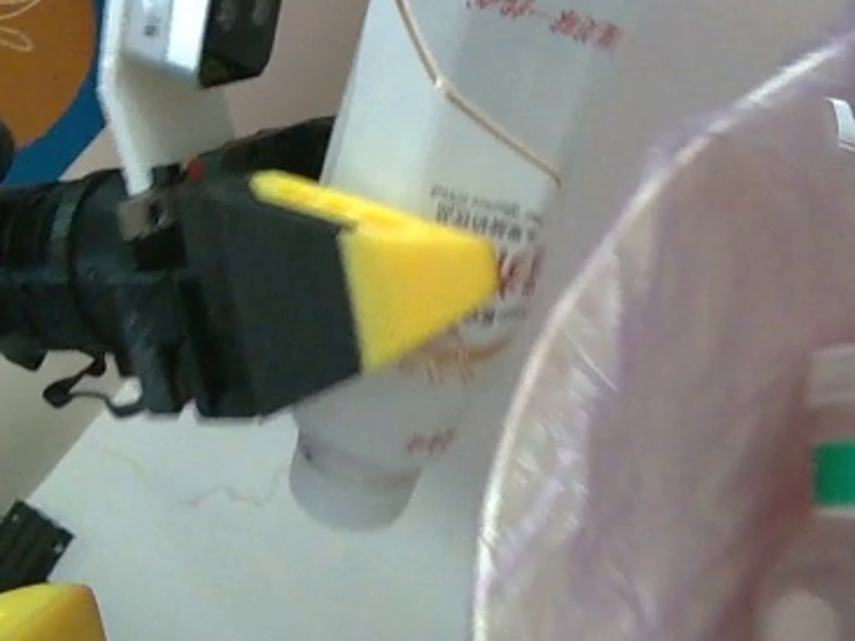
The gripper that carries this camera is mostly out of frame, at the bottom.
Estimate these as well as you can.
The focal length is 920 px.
To grab the green cap, do I steer left or right? Format: JSON
Answer: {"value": "right"}
what's the forward distance to the green cap from the fingertips along the tool axis
Use centimetres. Round it. Format: JSON
Answer: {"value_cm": 14}
